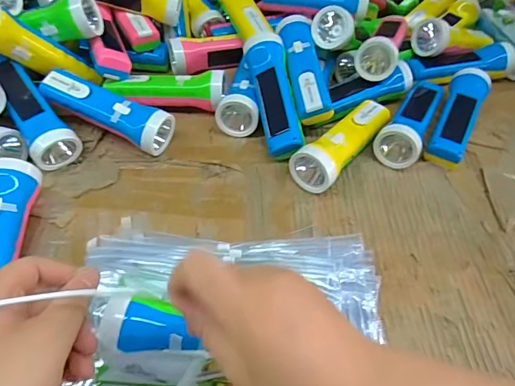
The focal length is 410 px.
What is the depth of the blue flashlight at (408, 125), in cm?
52.9
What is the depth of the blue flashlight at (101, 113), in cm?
50.0
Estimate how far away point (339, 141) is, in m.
0.47
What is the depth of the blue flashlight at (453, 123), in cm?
53.9
